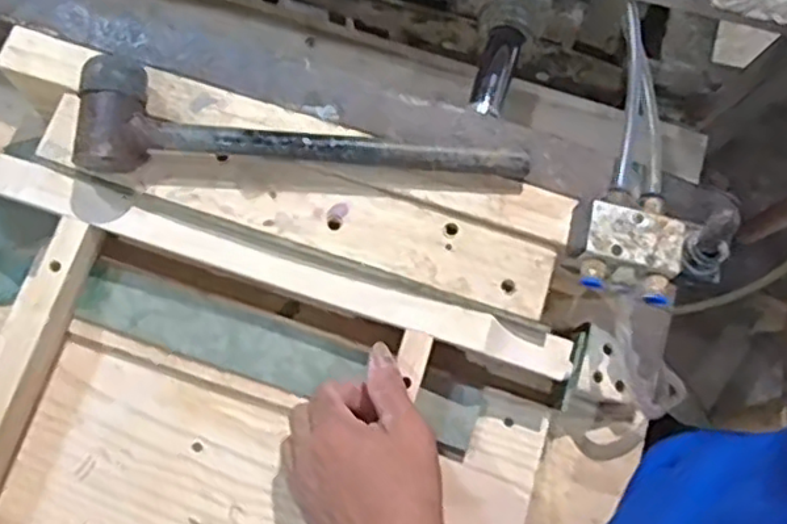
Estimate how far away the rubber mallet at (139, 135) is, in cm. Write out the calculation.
Edge pixels: (72, 149), (529, 157)
Actual span ≈ 34.1 cm
Span in the image = √((529 - 72)² + (157 - 149)²) = 457 px
Focal length ≈ 740 px
Depth = focal length × actual span / span in the image = 740 × 34.1 / 457 = 55.2 cm
